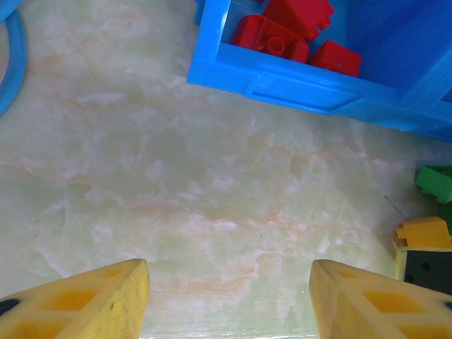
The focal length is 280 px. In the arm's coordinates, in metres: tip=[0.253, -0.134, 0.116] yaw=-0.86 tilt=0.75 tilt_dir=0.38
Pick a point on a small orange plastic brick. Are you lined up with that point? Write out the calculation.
Small orange plastic brick: pixel (421, 232)
Where the gripper would land if it went straight down: (186, 239)
Gap right in the picture ≈ 0.184 m
Gap up in the picture ≈ 0.005 m
Picture right, in the arm's axes = (cos(yaw), sin(yaw)) = (cos(-0.86), sin(-0.86)) = (0.652, -0.758)
Picture up, in the arm's axes = (-sin(yaw), cos(yaw)) = (0.758, 0.652)
Move = gap right × picture right + gap up × picture up = 0.184 × (0.652, -0.758) + 0.005 × (0.758, 0.652) = (0.124, -0.136) m
Target = tip + move = (0.253, -0.134) + (0.124, -0.136) = (0.377, -0.270) m
Distance to move = √(0.124² + (-0.136)²) = 0.184 m
Lined up (within 0.02 m)? 0.184 ≥ 0.02, so no
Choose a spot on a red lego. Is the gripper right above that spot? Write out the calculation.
Red lego: pixel (332, 56)
Where the gripper would land if it went straight down: (186, 239)
Gap right in the picture ≈ 0.098 m
Gap up in the picture ≈ 0.134 m
Picture right, in the arm's axes = (cos(yaw), sin(yaw)) = (cos(-0.86), sin(-0.86)) = (0.652, -0.758)
Picture up, in the arm's axes = (-sin(yaw), cos(yaw)) = (0.758, 0.652)
Move = gap right × picture right + gap up × picture up = 0.098 × (0.652, -0.758) + 0.134 × (0.758, 0.652) = (0.165, 0.013) m
Target = tip + move = (0.253, -0.134) + (0.165, 0.013) = (0.418, -0.121) m
Distance to move = √(0.165² + 0.013²) = 0.166 m
Lined up (within 0.02 m)? 0.166 ≥ 0.02, so no
